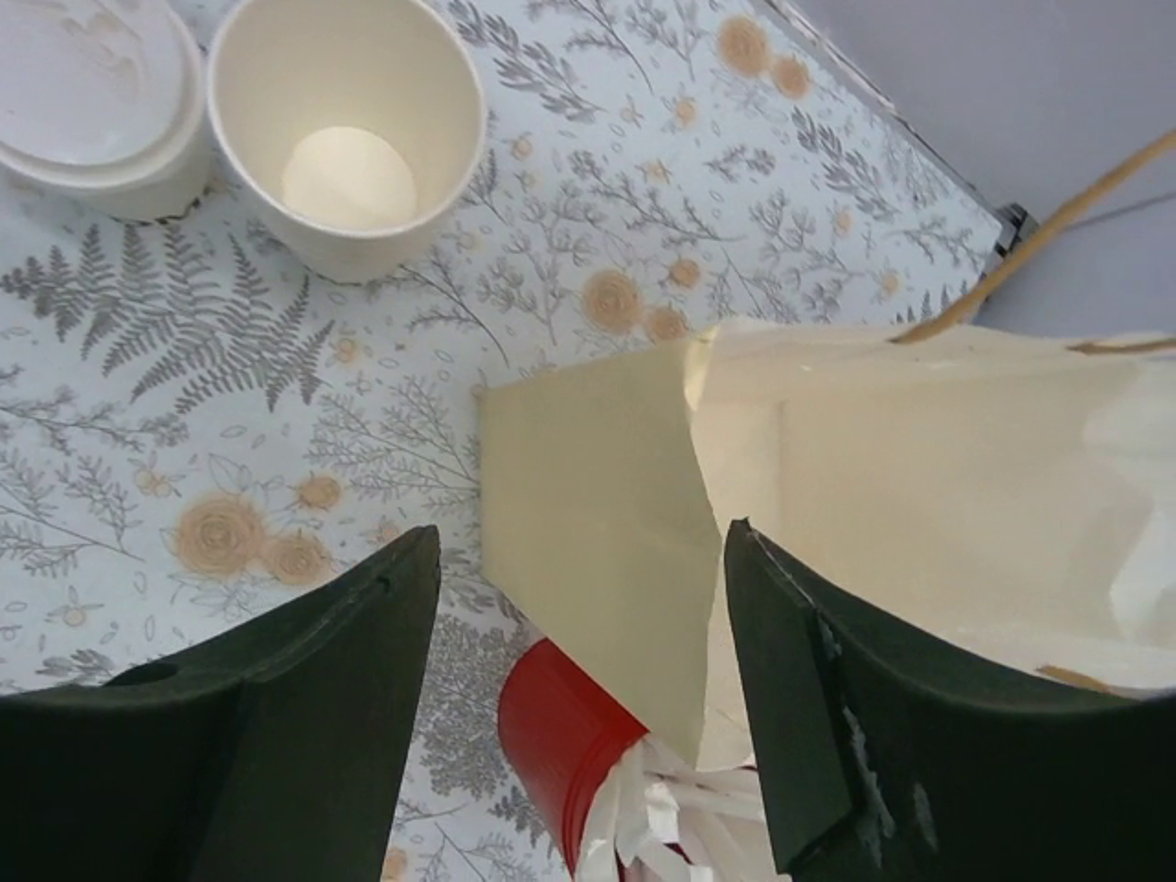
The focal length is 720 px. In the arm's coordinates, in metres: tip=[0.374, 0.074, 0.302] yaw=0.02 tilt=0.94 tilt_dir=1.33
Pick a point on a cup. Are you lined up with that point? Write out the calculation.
Cup: at (344, 101)
Going straight down, the gripper lands at: (428, 493)
Offset right in the image ≈ -0.049 m
Offset up in the image ≈ 0.172 m
Image right, in the arm's axes = (cos(yaw), sin(yaw)) = (cos(0.02), sin(0.02)) = (1.000, 0.020)
Image up, in the arm's axes = (-sin(yaw), cos(yaw)) = (-0.020, 1.000)
Move = offset right · image right + offset up · image up = -0.049 · (1.000, 0.020) + 0.172 · (-0.020, 1.000) = (-0.052, 0.171) m
Target = tip + move = (0.374, 0.074) + (-0.052, 0.171) = (0.322, 0.245) m
Distance to move = √((-0.052)² + 0.171²) = 0.179 m
Lined up (within 0.02 m)? 0.179 ≥ 0.02, so no
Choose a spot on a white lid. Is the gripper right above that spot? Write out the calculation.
White lid: at (92, 68)
Going straight down, the gripper lands at: (428, 493)
Offset right in the image ≈ -0.137 m
Offset up in the image ≈ 0.163 m
Image right, in the arm's axes = (cos(yaw), sin(yaw)) = (cos(0.02), sin(0.02)) = (1.000, 0.020)
Image up, in the arm's axes = (-sin(yaw), cos(yaw)) = (-0.020, 1.000)
Move = offset right · image right + offset up · image up = -0.137 · (1.000, 0.020) + 0.163 · (-0.020, 1.000) = (-0.140, 0.160) m
Target = tip + move = (0.374, 0.074) + (-0.140, 0.160) = (0.234, 0.234) m
Distance to move = √((-0.140)² + 0.160²) = 0.213 m
Lined up (within 0.02 m)? 0.213 ≥ 0.02, so no
